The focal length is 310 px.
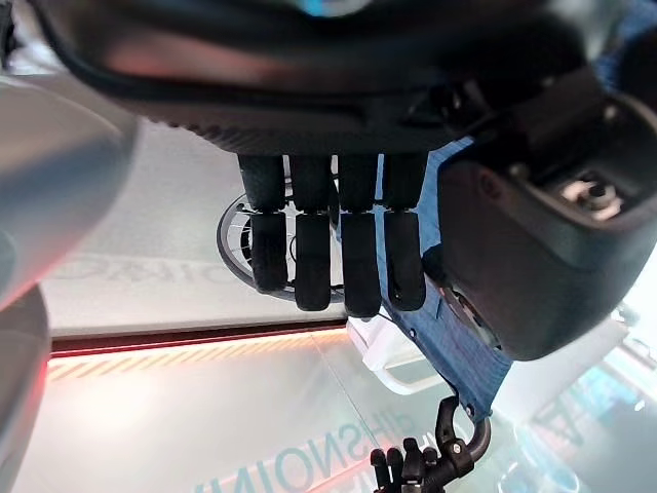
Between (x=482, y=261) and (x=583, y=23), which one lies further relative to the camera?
(x=482, y=261)

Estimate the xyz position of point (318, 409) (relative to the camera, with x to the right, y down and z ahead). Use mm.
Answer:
(-91, 537, 1095)

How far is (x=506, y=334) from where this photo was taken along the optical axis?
0.07m

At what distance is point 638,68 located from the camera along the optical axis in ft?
0.23

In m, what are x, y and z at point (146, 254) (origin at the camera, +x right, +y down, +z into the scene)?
(-0.540, -0.009, 0.842)

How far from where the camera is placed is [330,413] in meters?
1.10

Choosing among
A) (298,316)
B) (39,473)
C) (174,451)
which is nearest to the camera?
(39,473)

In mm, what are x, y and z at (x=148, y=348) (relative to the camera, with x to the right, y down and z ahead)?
(-628, 292, 990)

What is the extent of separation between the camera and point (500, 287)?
0.07 m

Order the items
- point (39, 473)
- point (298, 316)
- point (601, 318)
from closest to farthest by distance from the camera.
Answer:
1. point (601, 318)
2. point (39, 473)
3. point (298, 316)

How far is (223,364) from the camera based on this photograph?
108.4 cm

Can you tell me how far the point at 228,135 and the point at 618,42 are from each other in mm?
91

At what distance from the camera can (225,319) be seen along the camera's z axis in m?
1.10

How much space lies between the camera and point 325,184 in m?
0.11

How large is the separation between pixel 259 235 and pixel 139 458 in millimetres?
920

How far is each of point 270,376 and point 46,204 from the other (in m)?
1.06

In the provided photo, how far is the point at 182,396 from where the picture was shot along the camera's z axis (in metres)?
0.92

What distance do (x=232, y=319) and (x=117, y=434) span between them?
443 mm

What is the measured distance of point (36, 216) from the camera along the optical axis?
18.1cm

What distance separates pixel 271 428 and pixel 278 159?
1040 millimetres

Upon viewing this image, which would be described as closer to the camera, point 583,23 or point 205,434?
point 583,23

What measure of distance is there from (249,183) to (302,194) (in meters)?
0.02

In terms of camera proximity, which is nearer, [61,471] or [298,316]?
[61,471]
